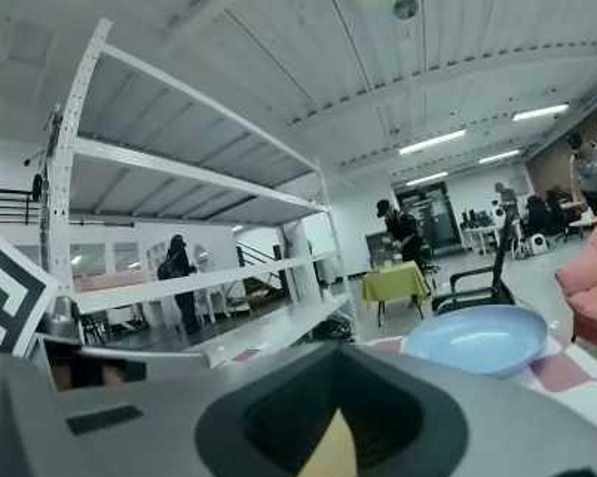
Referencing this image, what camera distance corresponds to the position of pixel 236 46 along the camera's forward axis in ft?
5.44

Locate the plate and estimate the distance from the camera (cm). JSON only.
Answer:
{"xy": [477, 341], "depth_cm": 31.1}

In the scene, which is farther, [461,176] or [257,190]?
[461,176]

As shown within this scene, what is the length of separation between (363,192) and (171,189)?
4.36m

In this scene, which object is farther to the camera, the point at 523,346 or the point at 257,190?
the point at 257,190

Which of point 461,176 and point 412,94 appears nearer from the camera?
point 412,94

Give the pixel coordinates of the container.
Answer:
(321,474)

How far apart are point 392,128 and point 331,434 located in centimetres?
412.5

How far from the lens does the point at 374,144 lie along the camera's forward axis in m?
3.93

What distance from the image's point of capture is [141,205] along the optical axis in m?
1.08

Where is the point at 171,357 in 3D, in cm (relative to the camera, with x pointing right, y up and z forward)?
(-9.2, -8.2, 14.3)

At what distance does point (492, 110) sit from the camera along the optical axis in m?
2.82

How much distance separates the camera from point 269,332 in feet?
4.34

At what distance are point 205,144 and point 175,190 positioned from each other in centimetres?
52.2

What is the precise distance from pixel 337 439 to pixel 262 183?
2223 millimetres

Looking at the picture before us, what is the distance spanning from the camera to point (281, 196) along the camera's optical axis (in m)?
1.41

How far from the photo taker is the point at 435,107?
9.271ft

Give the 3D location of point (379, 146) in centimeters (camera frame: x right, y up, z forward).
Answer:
(154.1, 183.4, 402.1)

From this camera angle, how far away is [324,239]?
16.186 ft
